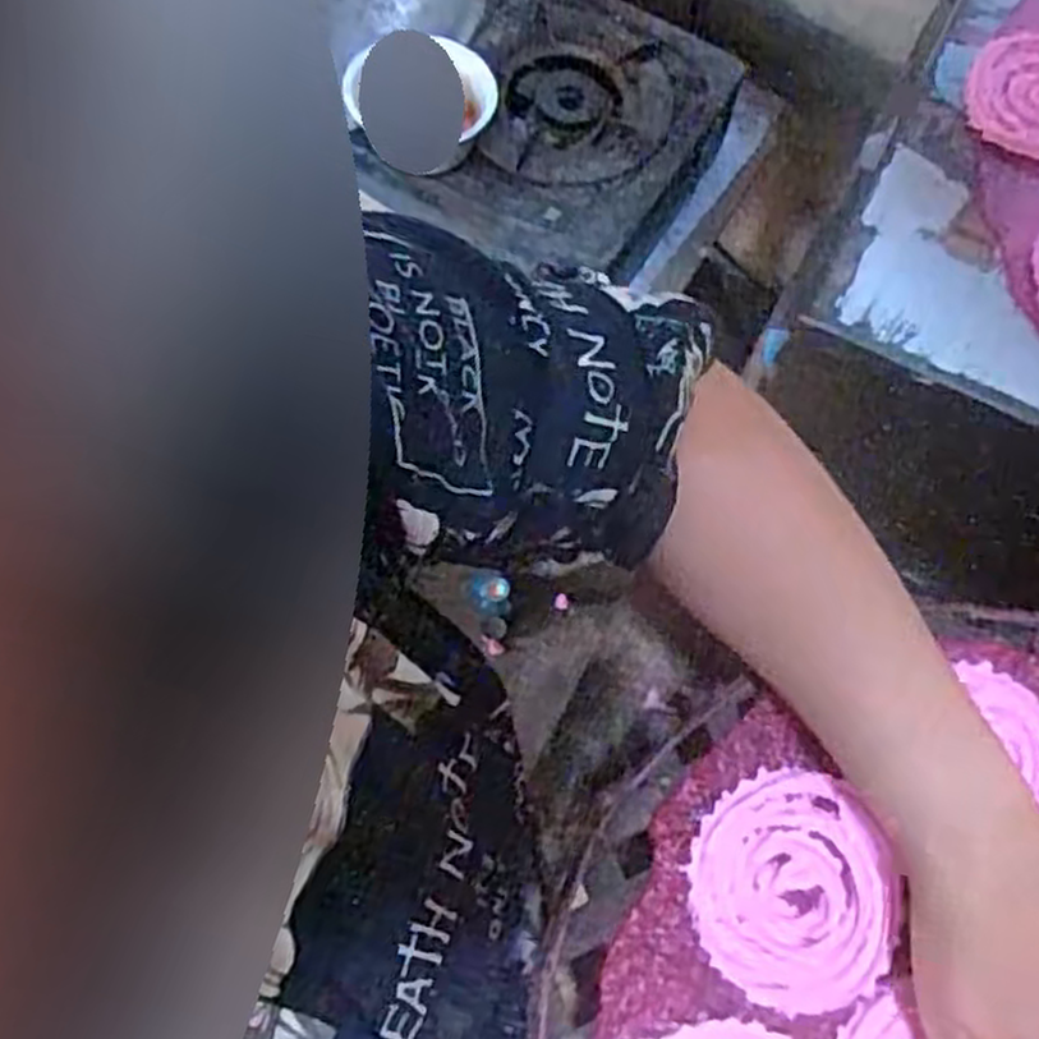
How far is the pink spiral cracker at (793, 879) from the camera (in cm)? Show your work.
Edge pixels: (793, 768), (793, 1020)
True size ≈ 10.1 cm
Apparent size = 1020 - 768 = 252 px
Focal length ≈ 1010 px
Depth = focal length * true size / apparent size = 1010 * 10.1 / 252 = 40.5 cm
